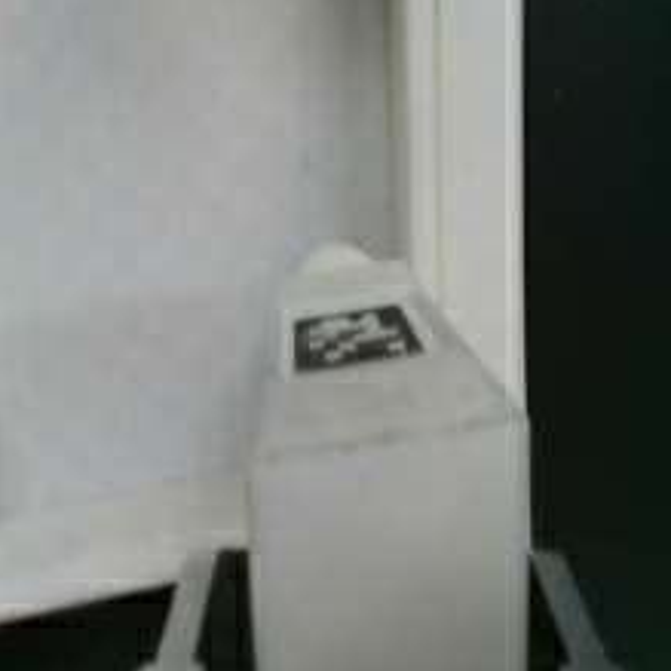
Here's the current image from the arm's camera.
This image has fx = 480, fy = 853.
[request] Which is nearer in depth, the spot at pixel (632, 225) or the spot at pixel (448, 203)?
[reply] spot at pixel (448, 203)
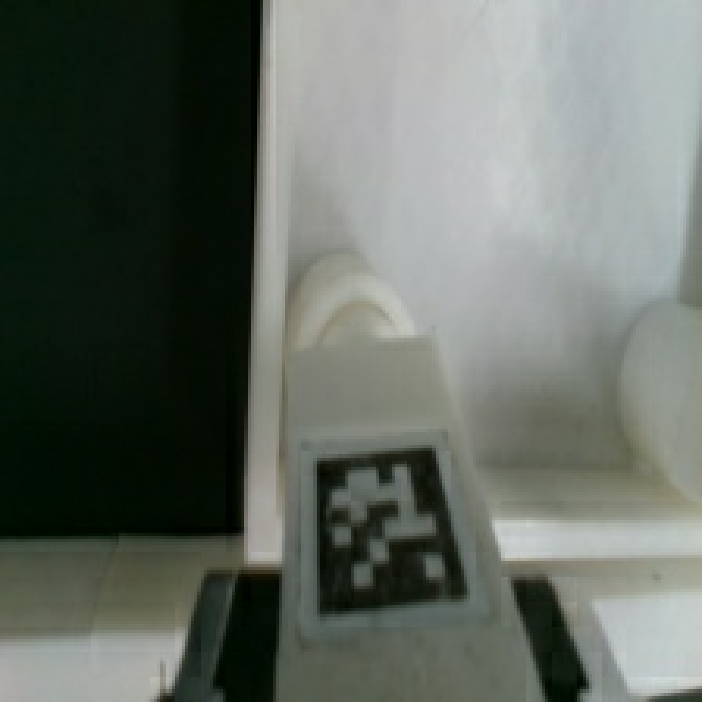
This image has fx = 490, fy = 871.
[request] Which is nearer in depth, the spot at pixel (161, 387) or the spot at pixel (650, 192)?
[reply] spot at pixel (161, 387)
